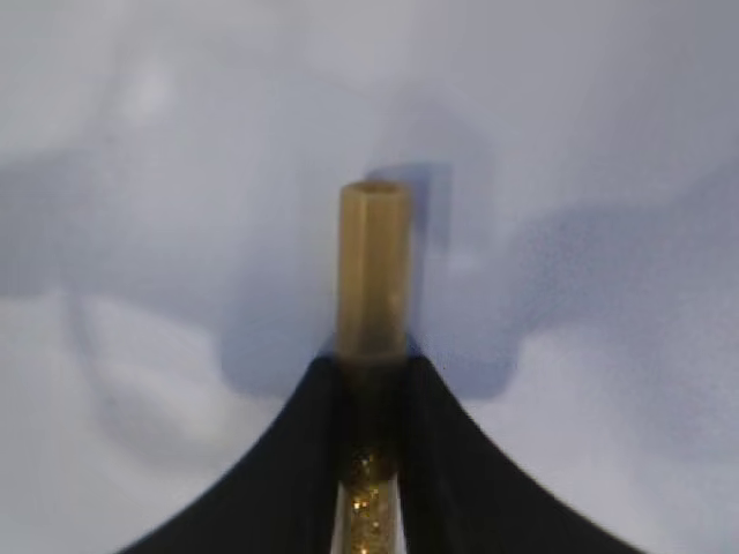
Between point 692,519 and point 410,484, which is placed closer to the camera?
point 410,484

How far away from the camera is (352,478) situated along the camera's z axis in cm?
11.0

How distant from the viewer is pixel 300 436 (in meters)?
0.086

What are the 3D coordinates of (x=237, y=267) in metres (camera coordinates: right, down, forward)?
(-0.027, 0.002, 0.112)

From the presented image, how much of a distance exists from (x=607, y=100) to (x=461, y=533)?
73 mm

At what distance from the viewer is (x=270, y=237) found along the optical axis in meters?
0.109

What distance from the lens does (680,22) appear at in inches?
3.64

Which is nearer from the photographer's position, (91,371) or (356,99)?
(356,99)

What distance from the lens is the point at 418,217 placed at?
106 mm

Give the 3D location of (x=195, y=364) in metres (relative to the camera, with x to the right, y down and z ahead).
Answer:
(-0.037, 0.023, 0.120)

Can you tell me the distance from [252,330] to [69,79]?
0.186 ft

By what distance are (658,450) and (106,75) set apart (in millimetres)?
132

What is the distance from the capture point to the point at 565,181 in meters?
0.102

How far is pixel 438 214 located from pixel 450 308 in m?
0.020

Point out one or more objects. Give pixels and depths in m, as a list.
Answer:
- tube (373, 260): 0.100 m

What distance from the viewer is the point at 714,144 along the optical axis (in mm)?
99

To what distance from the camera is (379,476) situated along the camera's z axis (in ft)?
0.359

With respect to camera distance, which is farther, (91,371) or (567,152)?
(91,371)
